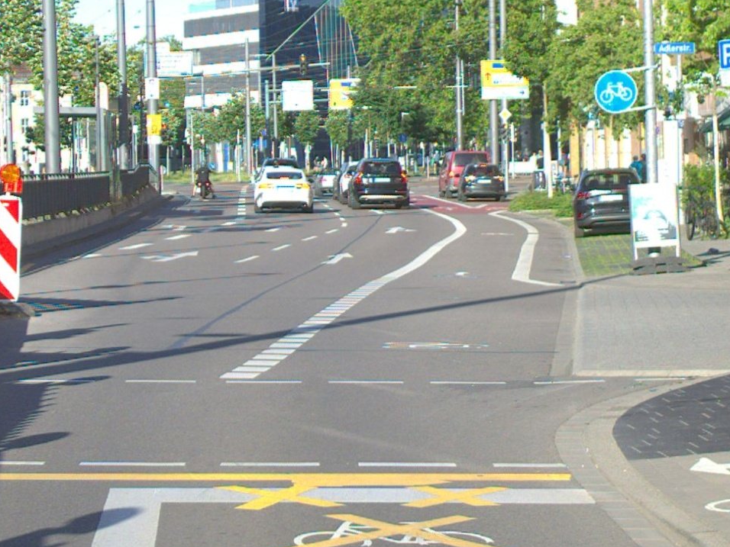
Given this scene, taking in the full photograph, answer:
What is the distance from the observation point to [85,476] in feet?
42.0

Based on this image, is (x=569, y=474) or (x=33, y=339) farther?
(x=33, y=339)

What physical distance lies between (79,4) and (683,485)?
53829 millimetres

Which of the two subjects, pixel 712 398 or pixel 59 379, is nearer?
pixel 712 398

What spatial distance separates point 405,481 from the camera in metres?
12.7

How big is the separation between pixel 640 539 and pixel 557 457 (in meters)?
3.07

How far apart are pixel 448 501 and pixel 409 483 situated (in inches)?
28.3

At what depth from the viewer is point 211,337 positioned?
2312 cm

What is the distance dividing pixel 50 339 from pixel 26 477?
33.3 feet

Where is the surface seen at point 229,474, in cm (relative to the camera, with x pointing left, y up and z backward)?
(67, -99, -1287)

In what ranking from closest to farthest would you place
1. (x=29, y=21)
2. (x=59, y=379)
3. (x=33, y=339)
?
(x=59, y=379)
(x=33, y=339)
(x=29, y=21)

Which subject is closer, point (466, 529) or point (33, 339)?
point (466, 529)

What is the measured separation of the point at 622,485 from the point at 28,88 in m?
41.8

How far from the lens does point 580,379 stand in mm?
18886

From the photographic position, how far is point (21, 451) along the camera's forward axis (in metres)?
13.8

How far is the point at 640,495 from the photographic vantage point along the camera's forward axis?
12148mm

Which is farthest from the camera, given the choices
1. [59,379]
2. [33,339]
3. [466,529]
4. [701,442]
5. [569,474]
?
[33,339]

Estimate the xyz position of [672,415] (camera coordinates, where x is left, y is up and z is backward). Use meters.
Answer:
(-1.84, -0.84, -15.78)

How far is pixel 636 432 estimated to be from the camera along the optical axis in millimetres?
14912

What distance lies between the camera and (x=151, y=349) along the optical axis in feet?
71.3

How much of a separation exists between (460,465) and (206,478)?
145 centimetres

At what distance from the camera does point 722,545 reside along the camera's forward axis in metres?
10.2

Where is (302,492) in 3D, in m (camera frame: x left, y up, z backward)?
(0.29, -1.01, -12.18)
